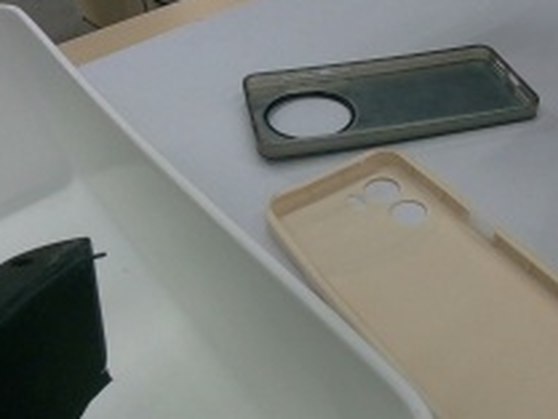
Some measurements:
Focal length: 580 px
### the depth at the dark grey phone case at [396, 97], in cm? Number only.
35.2

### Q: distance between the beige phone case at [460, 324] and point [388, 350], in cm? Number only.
3.2

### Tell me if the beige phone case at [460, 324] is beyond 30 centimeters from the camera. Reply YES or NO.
NO

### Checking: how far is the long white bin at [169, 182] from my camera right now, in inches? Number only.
6.5

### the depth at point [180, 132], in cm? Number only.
35.1

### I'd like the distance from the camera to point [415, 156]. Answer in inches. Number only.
12.2

